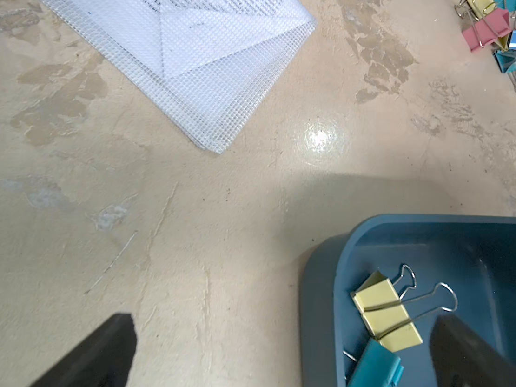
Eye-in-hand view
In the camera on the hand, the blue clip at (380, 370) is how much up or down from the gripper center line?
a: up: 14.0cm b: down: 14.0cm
b
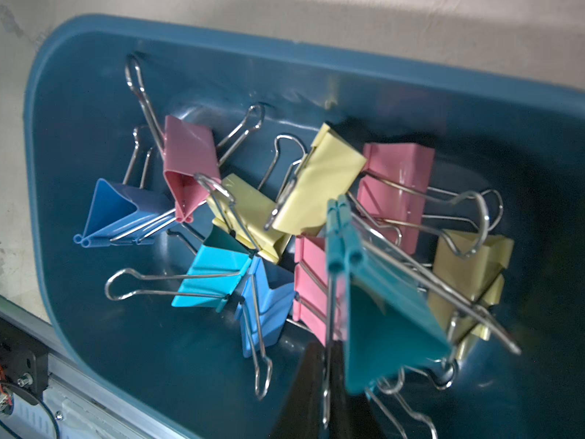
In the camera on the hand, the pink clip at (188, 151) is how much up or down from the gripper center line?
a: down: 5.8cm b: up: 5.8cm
b
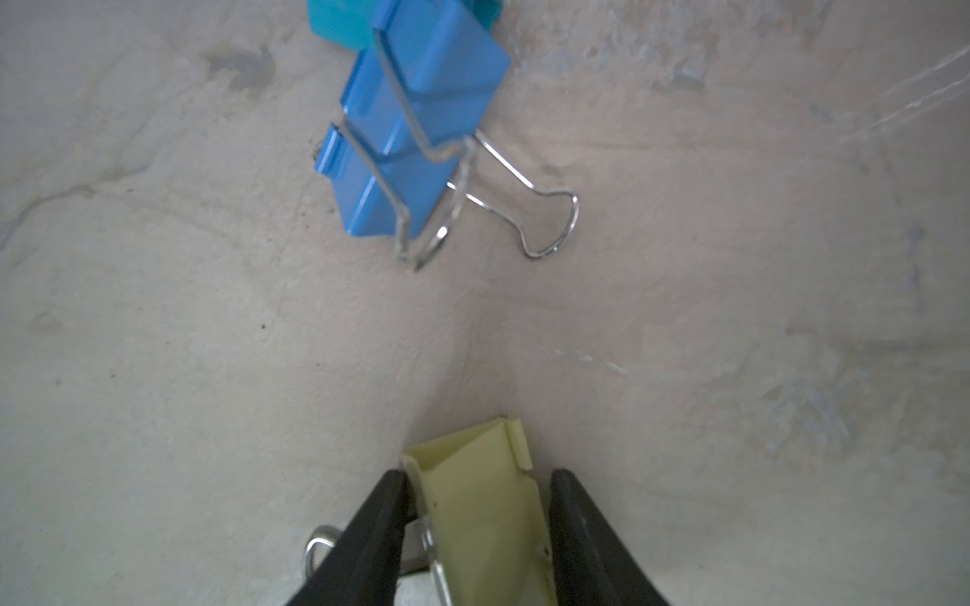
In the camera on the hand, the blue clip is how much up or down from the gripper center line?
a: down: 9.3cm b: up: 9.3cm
b
